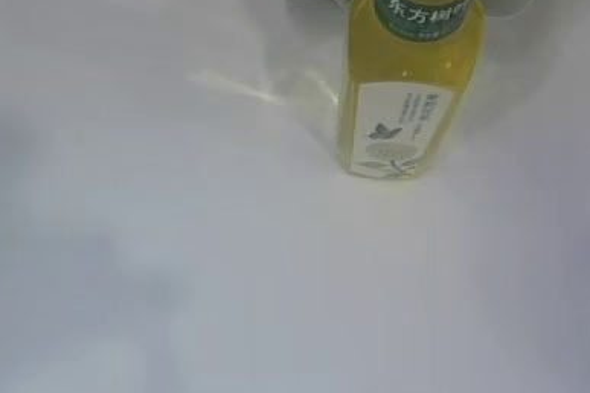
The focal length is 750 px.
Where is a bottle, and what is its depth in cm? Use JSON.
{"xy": [413, 11], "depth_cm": 30.5}
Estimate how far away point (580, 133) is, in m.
0.468
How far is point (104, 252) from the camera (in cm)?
45.7
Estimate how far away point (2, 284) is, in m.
0.454
